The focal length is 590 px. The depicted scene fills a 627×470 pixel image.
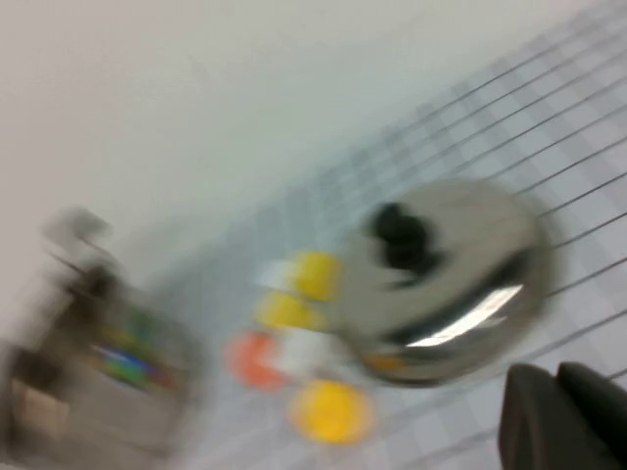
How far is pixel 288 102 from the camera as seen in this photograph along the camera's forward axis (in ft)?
2.32

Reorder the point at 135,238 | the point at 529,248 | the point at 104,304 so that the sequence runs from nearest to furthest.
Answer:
the point at 529,248 → the point at 104,304 → the point at 135,238

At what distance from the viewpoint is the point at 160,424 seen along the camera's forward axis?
563 mm

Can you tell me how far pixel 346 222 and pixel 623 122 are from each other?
27.3 centimetres

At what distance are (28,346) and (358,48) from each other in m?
0.46

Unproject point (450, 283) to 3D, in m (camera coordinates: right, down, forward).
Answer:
(0.112, 0.029, 0.483)

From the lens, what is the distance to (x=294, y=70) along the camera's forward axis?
685mm

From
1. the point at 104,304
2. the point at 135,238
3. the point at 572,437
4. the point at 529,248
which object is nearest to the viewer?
the point at 572,437

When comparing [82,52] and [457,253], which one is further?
[82,52]

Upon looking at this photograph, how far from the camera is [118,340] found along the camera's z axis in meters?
0.60

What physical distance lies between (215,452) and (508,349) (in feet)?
0.85

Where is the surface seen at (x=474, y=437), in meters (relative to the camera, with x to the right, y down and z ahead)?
(0.108, 0.126, 0.397)

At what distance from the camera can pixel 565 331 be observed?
416mm

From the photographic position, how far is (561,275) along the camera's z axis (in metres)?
0.45

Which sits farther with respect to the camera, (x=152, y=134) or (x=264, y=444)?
(x=152, y=134)

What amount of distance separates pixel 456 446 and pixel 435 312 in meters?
0.11

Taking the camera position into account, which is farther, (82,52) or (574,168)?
(82,52)

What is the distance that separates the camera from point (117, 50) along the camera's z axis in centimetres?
65.5

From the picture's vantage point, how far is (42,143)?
715 mm

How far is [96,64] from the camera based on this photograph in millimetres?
662

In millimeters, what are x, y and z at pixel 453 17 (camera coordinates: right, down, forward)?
(156, -255, 661)

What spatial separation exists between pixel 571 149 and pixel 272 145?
34.8 centimetres

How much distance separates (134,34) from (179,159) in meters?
0.15
